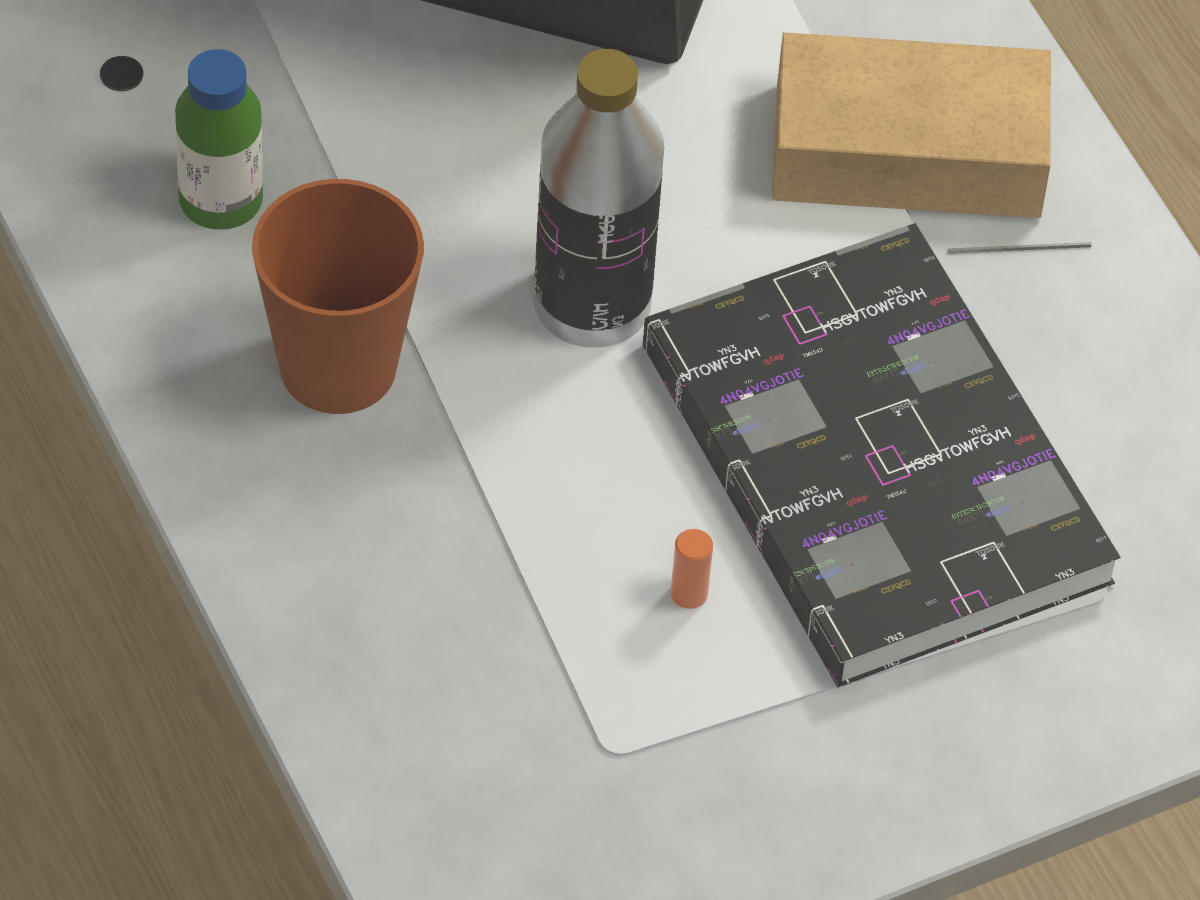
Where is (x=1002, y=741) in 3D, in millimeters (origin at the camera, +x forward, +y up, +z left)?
(2598, -144, -199)

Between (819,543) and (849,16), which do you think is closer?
(819,543)

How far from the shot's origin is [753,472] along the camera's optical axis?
8.702 ft

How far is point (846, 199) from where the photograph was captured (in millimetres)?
2778

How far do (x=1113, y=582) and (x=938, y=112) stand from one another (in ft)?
0.920

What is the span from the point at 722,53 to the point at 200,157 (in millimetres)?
307

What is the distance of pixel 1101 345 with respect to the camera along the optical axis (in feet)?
8.990

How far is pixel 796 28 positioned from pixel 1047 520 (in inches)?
14.05

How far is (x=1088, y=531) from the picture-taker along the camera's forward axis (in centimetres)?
264.0

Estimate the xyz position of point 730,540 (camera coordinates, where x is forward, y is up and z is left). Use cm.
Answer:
(265.8, -4.6, -6.6)

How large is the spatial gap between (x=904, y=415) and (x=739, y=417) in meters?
0.084

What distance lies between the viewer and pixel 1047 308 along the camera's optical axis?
2.753 metres

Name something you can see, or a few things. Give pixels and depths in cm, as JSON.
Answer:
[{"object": "bottle", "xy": [598, 207], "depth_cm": 262.6}, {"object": "cup", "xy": [338, 289], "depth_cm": 270.8}]

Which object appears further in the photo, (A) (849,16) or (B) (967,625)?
(A) (849,16)

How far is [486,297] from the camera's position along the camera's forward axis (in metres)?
2.739

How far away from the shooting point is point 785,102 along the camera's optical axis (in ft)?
9.062

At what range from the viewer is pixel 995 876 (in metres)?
2.580
